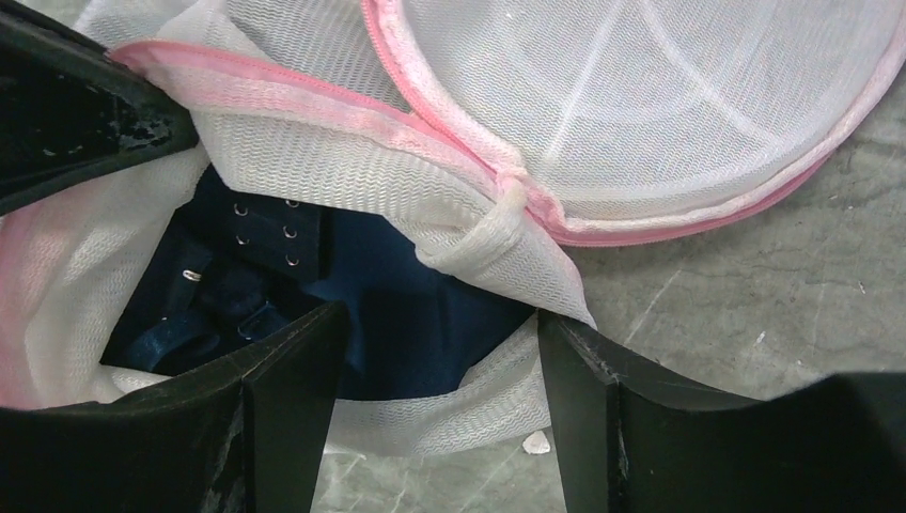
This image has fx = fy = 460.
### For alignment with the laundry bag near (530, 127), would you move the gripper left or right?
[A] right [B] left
A

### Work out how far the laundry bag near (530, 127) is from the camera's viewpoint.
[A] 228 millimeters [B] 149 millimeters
B

